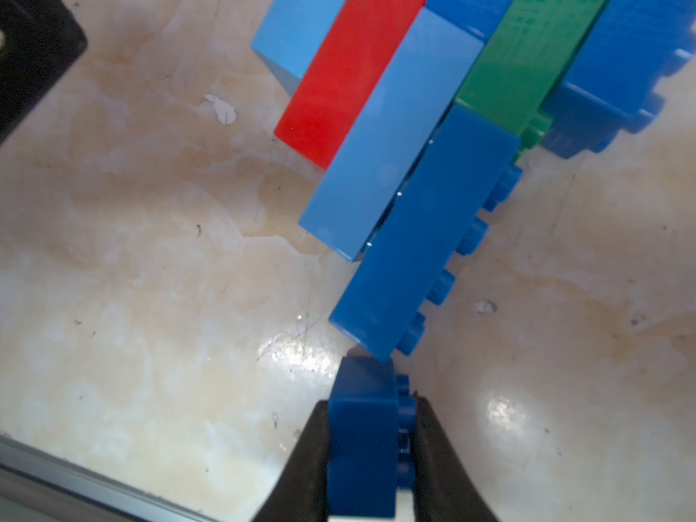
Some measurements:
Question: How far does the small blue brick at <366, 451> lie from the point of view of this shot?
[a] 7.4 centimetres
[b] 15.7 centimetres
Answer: a

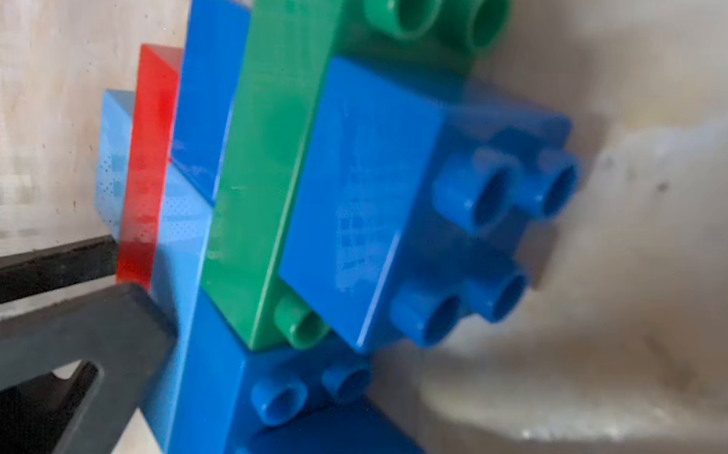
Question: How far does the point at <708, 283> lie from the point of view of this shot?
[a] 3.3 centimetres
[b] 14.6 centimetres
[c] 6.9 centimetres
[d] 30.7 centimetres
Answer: c

